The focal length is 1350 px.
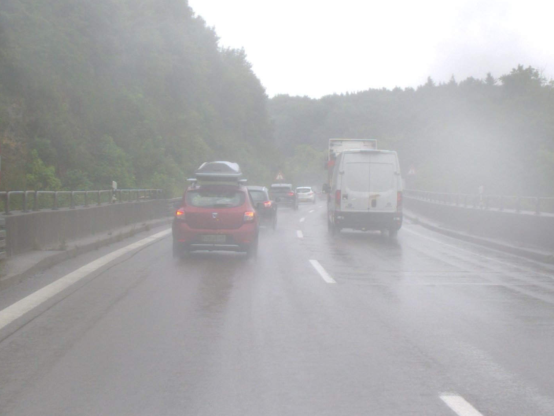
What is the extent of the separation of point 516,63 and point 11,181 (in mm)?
8280

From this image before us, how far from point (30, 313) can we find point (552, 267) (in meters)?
8.36

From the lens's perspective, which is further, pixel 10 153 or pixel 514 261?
pixel 10 153

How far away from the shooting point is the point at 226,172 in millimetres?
26056

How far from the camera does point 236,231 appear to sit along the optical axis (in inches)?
1017

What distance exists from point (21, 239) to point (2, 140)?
14.4 feet

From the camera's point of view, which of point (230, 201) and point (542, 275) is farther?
point (230, 201)

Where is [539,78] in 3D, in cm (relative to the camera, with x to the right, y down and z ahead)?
(389, -191, 2009)

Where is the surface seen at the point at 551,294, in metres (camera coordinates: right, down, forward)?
(4.06, 1.27, 20.10)

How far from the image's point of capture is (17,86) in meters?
17.8

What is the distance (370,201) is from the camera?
3809cm

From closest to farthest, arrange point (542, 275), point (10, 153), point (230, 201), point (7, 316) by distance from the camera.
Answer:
point (7, 316) < point (542, 275) < point (10, 153) < point (230, 201)

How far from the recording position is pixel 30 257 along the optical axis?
58.9 feet

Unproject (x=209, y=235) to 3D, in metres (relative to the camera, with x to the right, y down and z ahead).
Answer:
(-1.29, 0.52, 25.81)

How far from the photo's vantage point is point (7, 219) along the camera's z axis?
17.9 m

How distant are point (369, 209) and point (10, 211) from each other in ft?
69.4

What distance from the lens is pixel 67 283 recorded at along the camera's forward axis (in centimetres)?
1972

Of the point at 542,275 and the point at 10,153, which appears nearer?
the point at 542,275

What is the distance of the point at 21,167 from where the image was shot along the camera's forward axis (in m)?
21.9

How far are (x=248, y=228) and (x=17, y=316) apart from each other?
8.74m

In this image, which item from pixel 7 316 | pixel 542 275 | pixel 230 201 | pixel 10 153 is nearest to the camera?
pixel 7 316

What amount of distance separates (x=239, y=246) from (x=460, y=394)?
16.2 metres

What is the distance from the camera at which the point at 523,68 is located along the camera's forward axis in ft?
66.2
